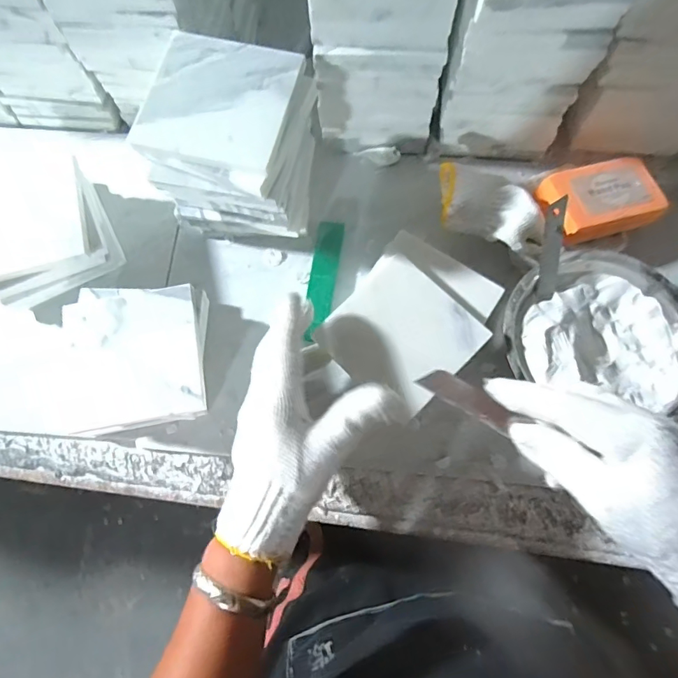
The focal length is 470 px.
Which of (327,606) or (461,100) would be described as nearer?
(461,100)

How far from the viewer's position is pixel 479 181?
15.85 inches

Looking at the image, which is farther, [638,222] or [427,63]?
[638,222]

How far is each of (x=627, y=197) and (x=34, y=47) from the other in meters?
0.510

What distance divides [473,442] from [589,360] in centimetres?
11.5

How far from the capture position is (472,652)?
34.1 cm

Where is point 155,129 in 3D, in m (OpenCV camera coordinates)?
(-0.125, -0.143, 0.318)

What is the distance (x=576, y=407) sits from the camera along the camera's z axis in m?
0.275

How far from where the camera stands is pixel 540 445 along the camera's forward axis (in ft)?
0.963

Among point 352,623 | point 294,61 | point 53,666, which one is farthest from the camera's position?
point 53,666

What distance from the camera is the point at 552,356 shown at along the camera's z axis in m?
0.371

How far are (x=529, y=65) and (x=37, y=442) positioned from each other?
19.72 inches

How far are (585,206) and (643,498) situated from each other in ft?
0.819

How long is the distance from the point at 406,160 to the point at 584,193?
16.4cm

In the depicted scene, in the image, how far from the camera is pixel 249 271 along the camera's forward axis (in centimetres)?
43.4

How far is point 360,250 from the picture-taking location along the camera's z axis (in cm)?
43.5

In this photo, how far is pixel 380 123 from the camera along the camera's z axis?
429 mm

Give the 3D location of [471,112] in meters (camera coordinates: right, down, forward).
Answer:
(0.114, -0.196, 0.404)

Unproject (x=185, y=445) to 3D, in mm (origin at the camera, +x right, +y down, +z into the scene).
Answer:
(-130, 91, 398)

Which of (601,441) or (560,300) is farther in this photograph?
(560,300)

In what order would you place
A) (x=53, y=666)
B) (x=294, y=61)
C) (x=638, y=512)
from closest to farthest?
(x=638, y=512), (x=294, y=61), (x=53, y=666)

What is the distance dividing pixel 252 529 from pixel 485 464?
0.197 meters

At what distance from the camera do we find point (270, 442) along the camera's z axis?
0.301 metres
